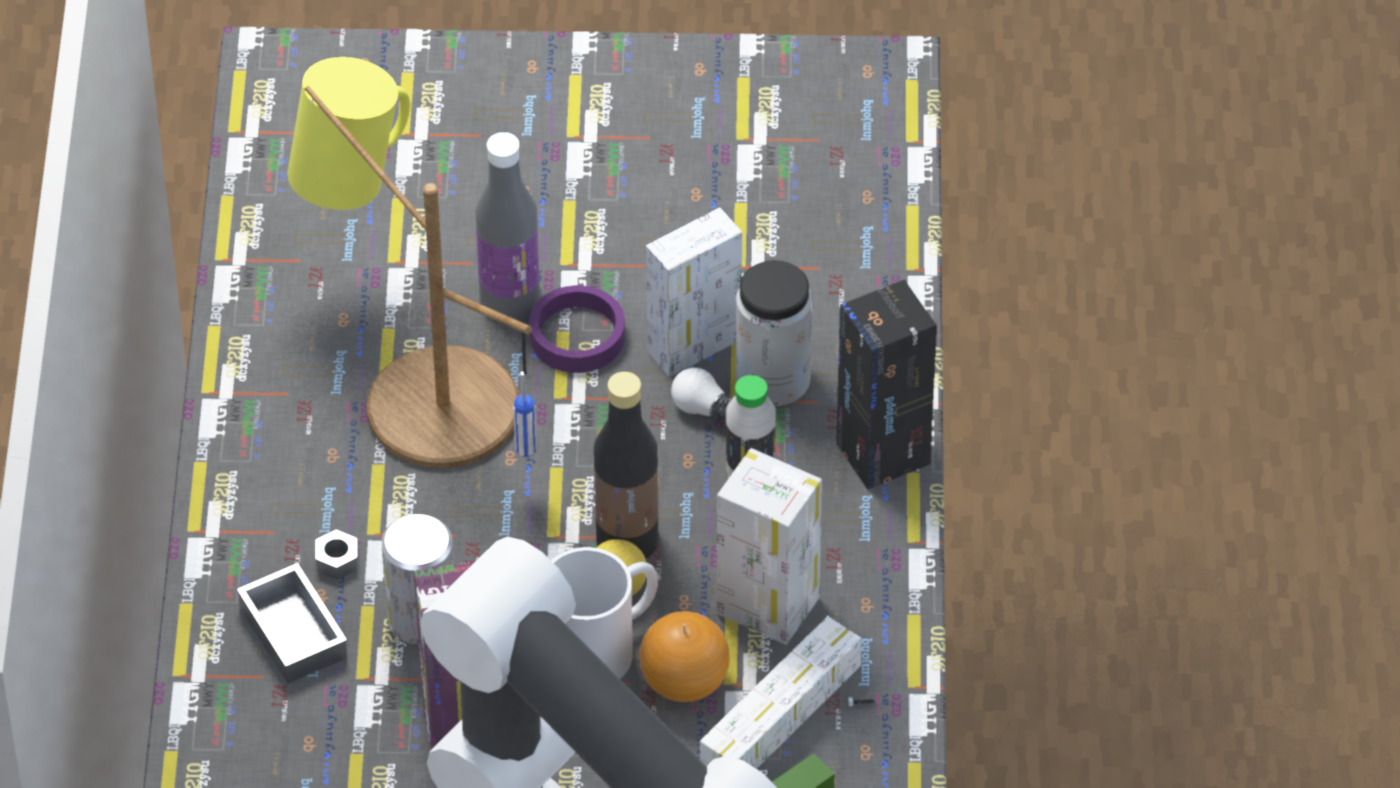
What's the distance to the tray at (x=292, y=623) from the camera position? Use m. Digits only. 5.23
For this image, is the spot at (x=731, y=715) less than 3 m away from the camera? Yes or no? no
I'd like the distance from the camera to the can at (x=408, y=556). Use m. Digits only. 5.13
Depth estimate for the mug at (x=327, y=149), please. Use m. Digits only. 5.27
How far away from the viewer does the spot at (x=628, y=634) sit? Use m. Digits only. 5.16
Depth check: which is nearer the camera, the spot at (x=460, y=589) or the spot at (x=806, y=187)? spot at (x=460, y=589)
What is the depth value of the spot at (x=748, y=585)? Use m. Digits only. 5.18
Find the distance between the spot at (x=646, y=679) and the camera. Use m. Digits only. 5.15
